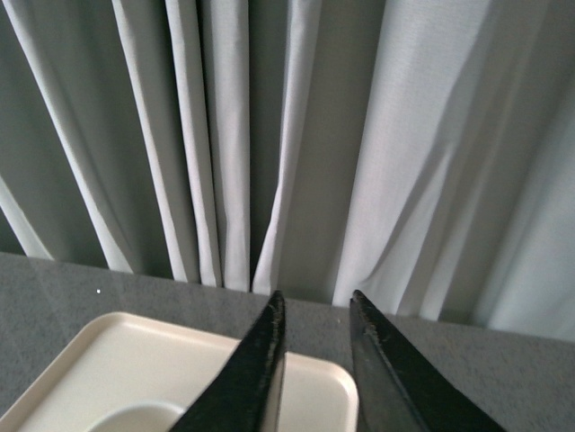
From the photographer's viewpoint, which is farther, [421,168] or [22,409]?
[22,409]

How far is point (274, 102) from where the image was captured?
0.332 meters

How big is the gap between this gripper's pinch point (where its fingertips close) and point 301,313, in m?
0.352

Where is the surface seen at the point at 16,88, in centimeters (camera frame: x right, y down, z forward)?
(-31.1, -15.1, 40.7)

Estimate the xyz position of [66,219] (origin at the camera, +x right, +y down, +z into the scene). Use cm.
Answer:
(-31.2, -0.2, 50.2)

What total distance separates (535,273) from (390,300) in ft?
0.495

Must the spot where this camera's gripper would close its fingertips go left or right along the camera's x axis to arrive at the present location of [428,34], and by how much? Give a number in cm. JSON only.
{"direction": "right", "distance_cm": 9.0}

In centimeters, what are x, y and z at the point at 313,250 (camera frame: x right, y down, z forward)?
(3.1, 3.7, 43.7)

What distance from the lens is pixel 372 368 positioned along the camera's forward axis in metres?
0.079

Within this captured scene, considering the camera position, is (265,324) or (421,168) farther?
(421,168)

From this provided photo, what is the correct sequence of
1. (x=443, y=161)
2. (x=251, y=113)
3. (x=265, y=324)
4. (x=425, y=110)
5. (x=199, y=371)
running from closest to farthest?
(x=265, y=324)
(x=425, y=110)
(x=443, y=161)
(x=251, y=113)
(x=199, y=371)

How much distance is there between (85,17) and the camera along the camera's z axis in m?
0.345

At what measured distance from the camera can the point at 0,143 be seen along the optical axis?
41.8 centimetres

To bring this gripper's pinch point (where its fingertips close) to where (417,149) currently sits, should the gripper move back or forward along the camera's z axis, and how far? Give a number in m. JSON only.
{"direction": "forward", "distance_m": 0.190}

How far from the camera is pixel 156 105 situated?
1.129 feet

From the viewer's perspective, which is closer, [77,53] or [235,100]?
[235,100]

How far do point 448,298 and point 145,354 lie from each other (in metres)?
0.348

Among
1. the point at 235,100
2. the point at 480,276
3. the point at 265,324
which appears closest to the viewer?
the point at 265,324

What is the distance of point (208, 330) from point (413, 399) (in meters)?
0.385

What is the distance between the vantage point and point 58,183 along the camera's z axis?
473mm

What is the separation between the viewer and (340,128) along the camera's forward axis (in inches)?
13.44

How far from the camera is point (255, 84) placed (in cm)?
32.8

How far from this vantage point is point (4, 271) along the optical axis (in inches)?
19.72

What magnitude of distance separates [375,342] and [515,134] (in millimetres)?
315

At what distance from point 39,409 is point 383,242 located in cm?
36.3

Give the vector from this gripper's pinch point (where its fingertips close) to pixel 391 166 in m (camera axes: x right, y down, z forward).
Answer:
(0.082, -0.070, 0.212)

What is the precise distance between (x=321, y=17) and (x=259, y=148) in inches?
5.14
